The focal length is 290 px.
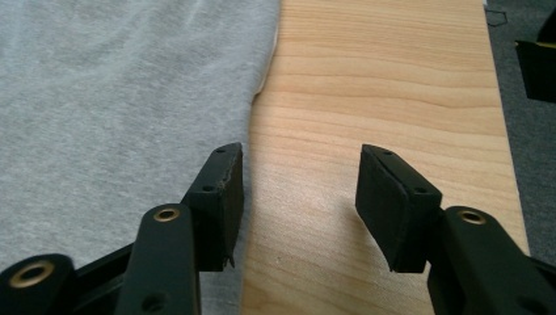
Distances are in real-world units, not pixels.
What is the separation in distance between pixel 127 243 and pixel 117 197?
22 millimetres

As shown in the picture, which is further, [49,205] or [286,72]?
[286,72]

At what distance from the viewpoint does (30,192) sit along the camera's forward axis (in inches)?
4.85

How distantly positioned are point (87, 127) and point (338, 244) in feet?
0.434

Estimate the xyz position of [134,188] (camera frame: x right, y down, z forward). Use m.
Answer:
(-0.062, 0.013, 0.123)

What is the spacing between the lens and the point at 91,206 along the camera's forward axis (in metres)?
0.120

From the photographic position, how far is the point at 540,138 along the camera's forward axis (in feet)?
2.894

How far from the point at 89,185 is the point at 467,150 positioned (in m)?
0.170

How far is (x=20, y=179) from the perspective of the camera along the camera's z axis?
127 millimetres

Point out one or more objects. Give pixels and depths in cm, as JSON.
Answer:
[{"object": "skirt", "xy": [118, 92], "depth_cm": 15.4}]

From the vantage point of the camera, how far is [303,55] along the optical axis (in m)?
0.167

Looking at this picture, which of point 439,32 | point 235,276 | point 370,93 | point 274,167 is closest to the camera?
point 235,276

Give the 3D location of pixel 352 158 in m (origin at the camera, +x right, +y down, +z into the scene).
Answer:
(0.034, 0.000, 0.129)

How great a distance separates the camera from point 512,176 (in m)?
0.121

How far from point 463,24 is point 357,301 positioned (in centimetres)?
18.1

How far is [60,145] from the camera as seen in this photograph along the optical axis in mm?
136

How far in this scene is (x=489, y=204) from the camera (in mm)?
115

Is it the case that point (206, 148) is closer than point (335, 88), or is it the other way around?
point (206, 148)
